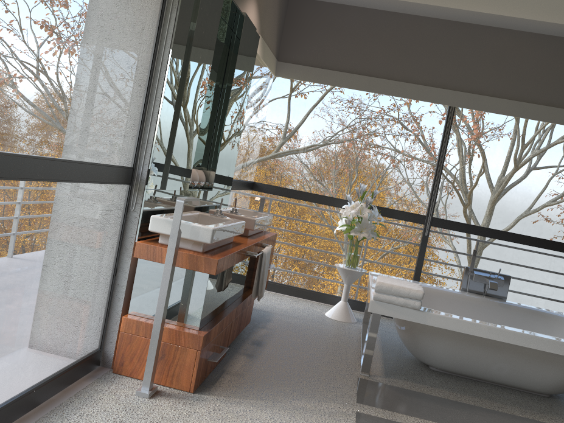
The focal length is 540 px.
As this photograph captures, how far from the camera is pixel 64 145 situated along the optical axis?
17.7 feet

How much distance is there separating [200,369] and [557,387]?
252 cm

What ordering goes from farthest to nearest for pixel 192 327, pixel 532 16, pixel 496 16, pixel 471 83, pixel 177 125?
pixel 471 83, pixel 496 16, pixel 532 16, pixel 177 125, pixel 192 327

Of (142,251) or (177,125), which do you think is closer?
(142,251)

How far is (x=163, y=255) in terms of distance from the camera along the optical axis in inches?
110

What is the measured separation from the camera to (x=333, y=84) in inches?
212

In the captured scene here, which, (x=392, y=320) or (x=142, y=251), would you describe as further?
(x=392, y=320)

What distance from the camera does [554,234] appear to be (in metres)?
6.60

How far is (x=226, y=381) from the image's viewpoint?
3045 millimetres

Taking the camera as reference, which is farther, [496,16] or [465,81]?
[465,81]

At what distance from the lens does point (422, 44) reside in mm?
5264

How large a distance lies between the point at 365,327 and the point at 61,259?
2.85m

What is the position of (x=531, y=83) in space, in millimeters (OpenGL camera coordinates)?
(2392, 1231, -5117)

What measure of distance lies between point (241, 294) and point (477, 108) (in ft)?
9.93

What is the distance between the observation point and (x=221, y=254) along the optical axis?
9.68ft

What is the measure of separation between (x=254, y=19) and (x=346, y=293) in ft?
8.35

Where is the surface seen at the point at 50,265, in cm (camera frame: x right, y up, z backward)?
(-214, -49, -504)

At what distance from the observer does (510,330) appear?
11.2ft

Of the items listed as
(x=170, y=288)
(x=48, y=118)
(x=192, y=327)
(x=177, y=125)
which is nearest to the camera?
(x=170, y=288)

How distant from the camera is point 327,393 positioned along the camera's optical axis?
3.15m

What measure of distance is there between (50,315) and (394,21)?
4337mm

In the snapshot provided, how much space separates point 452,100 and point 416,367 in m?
2.64

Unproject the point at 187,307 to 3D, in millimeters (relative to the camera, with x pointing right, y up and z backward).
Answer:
(-499, -506, -2856)
